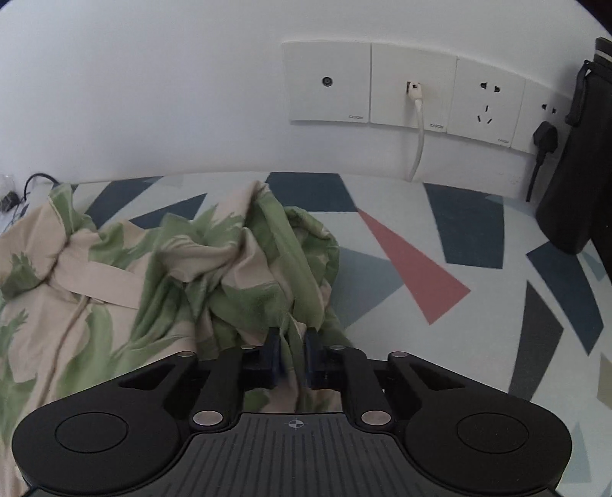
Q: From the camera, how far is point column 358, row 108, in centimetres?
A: About 25.5 cm
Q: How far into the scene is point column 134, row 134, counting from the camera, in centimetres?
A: About 32.4 cm
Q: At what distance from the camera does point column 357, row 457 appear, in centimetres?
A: About 4.5 cm
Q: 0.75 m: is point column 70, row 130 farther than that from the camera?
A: No
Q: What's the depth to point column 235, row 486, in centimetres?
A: About 3.8 cm
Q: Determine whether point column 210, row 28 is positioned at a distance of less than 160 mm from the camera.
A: No
